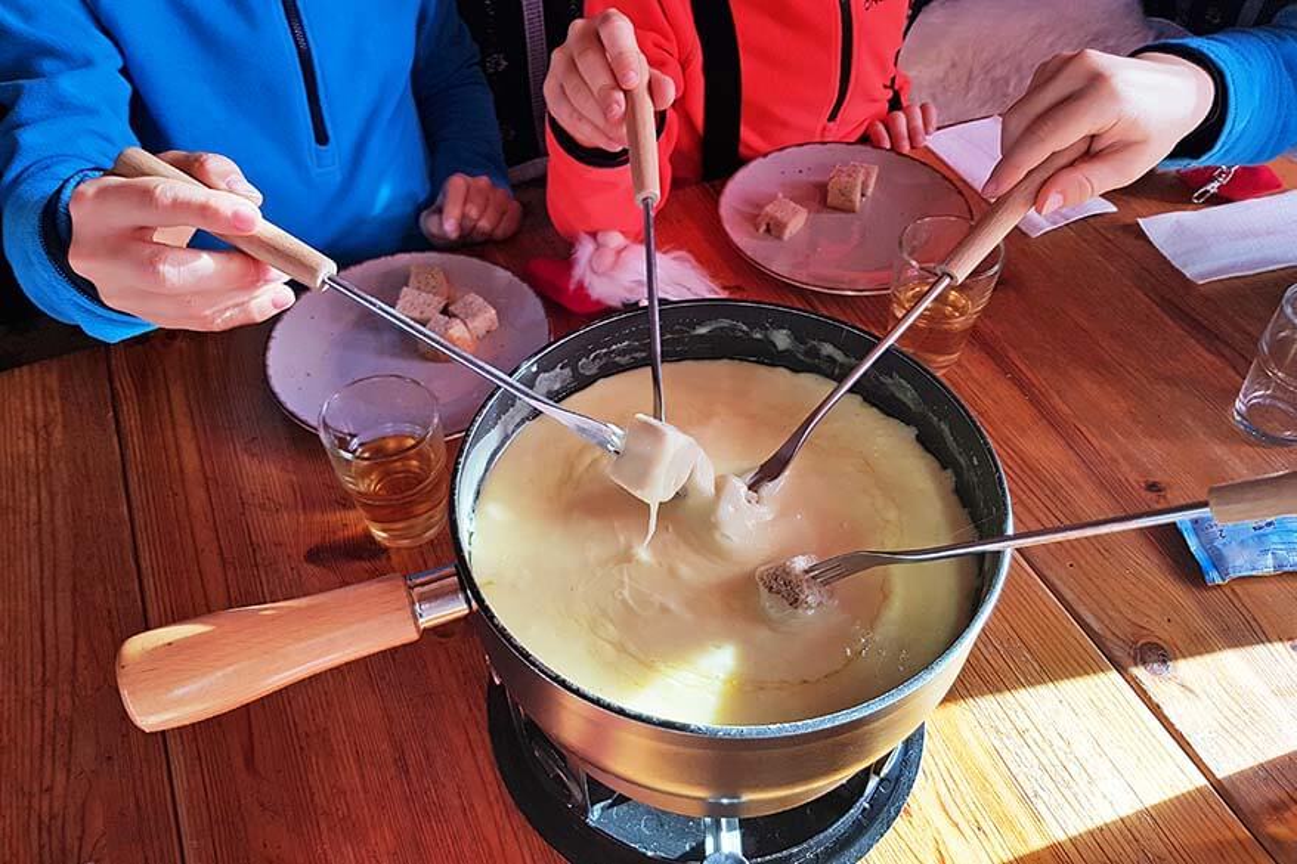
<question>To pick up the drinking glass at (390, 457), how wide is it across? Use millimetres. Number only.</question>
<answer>54</answer>
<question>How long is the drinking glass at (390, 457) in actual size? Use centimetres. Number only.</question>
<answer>8.4</answer>
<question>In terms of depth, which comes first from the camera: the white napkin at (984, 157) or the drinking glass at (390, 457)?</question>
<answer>drinking glass</answer>
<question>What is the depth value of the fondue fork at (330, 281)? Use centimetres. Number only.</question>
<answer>50.8</answer>
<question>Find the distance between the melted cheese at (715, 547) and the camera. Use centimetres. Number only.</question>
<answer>56.8</answer>
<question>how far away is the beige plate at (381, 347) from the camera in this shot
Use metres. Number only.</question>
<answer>0.756</answer>
